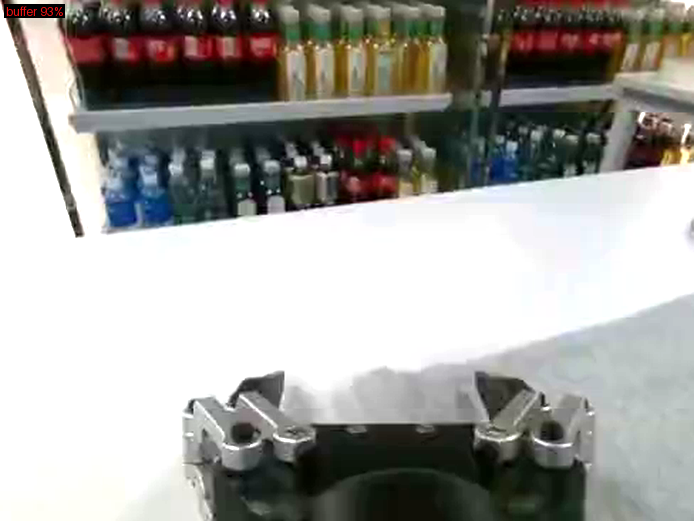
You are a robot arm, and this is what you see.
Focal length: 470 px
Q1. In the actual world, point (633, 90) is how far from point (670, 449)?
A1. 47.5 inches.

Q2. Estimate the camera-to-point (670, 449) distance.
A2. 7.9 inches.

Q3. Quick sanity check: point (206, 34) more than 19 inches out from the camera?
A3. Yes.

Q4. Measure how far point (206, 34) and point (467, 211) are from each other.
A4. 33.0 inches.

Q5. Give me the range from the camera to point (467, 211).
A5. 16.3 inches.

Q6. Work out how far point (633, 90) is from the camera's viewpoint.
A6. 44.9 inches.

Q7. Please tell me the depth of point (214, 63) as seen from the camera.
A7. 40.5 inches.

